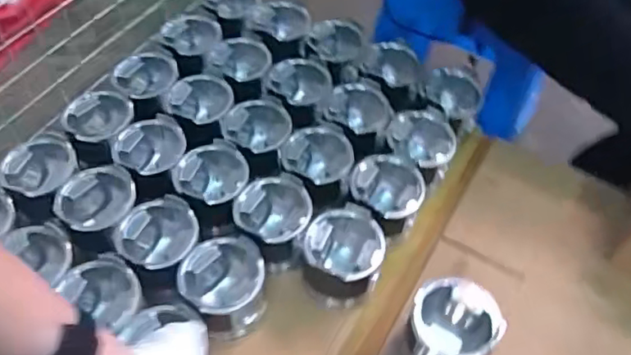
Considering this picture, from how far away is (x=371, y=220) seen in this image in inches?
28.96

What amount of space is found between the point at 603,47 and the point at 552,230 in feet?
0.914

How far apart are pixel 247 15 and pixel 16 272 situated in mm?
708

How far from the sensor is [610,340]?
767 mm

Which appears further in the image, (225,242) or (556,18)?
(556,18)

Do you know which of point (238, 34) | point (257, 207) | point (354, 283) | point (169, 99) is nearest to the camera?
point (354, 283)

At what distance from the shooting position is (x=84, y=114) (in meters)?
0.874

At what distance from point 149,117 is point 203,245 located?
22.8 centimetres

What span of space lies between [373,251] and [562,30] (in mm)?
467

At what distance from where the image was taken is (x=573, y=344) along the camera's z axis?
755mm

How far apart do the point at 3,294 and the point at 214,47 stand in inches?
24.91

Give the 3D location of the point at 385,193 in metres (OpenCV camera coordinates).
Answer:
(0.097, 0.023, 0.825)

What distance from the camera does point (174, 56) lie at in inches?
36.32

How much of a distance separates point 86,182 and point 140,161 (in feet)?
0.274

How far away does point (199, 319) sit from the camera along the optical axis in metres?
0.640

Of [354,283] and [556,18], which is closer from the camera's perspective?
[354,283]

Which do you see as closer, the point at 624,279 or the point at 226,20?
the point at 624,279

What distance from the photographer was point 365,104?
2.989 ft

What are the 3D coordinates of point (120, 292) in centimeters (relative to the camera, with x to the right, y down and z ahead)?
(-22.8, 13.4, 69.1)

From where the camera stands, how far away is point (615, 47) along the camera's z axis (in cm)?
86.4

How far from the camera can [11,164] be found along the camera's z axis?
81.2 cm

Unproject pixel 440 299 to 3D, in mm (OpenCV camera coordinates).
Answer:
(153, 149, 725)

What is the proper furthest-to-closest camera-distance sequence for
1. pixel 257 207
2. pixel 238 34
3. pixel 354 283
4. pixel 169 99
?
pixel 238 34, pixel 169 99, pixel 257 207, pixel 354 283
